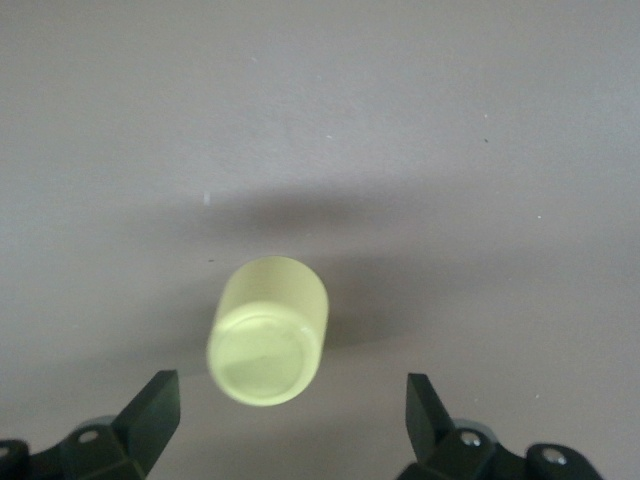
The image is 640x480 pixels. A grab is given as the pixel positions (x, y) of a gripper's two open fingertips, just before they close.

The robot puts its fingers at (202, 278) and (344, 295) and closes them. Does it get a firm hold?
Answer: No

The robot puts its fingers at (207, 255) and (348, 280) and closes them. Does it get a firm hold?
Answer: No

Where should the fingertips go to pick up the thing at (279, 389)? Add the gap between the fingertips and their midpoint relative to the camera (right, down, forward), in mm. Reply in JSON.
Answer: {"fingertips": [[198, 315], [336, 338]], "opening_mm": 80, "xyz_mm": [-31, 49, 221]}

